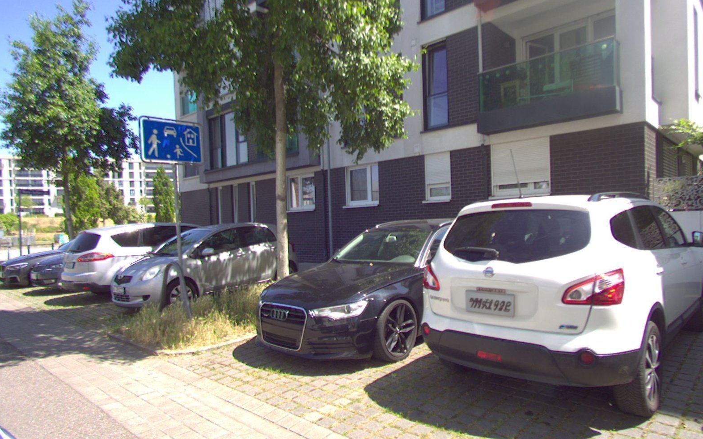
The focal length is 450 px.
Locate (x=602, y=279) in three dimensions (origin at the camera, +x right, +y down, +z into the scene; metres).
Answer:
(1.64, 0.38, 2.85)

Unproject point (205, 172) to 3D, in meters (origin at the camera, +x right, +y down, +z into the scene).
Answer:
(-6.12, -1.90, 18.99)

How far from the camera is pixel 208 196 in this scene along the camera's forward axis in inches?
782

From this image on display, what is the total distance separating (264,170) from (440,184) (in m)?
6.99

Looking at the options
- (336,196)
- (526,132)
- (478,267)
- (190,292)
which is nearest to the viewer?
(478,267)

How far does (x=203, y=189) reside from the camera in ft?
66.4

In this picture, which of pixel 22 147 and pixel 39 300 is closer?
pixel 39 300

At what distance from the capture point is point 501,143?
10453 millimetres

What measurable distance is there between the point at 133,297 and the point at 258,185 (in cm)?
994

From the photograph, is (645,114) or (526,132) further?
(526,132)

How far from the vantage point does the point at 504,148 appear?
10402 millimetres

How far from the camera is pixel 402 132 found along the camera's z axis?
826 centimetres

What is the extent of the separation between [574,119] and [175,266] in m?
8.31

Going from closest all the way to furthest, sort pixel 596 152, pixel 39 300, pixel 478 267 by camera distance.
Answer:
pixel 478 267 → pixel 596 152 → pixel 39 300

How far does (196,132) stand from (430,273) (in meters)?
5.15

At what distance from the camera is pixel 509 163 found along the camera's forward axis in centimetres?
1029

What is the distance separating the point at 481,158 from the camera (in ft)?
35.4

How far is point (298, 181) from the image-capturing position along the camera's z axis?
54.2 feet

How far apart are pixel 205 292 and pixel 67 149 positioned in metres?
12.0

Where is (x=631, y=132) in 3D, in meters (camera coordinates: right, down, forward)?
(5.43, -1.64, 8.51)

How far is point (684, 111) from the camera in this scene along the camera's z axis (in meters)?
9.09

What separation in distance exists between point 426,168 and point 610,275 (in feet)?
30.4

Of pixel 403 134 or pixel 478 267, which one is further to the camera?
pixel 403 134
